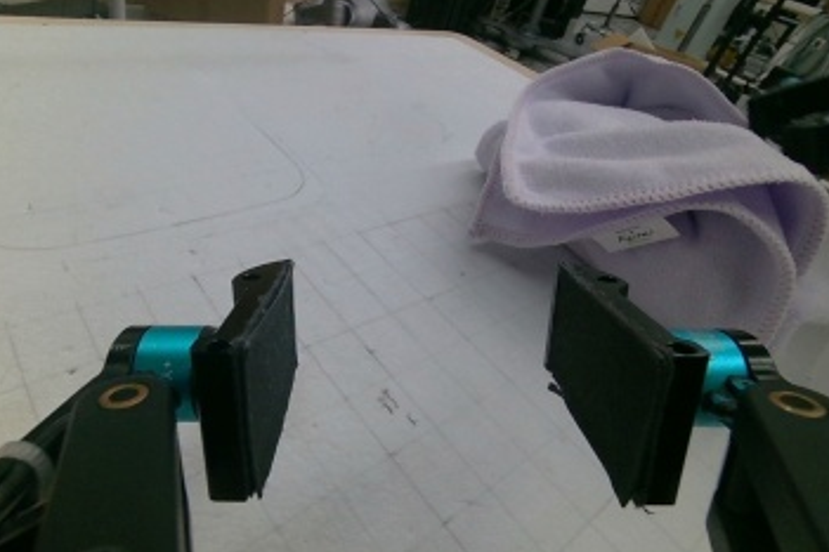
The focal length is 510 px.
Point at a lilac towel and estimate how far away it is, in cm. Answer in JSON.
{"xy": [624, 149], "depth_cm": 22.4}
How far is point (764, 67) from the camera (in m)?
2.847
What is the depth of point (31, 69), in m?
0.282
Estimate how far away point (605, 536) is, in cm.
15.0
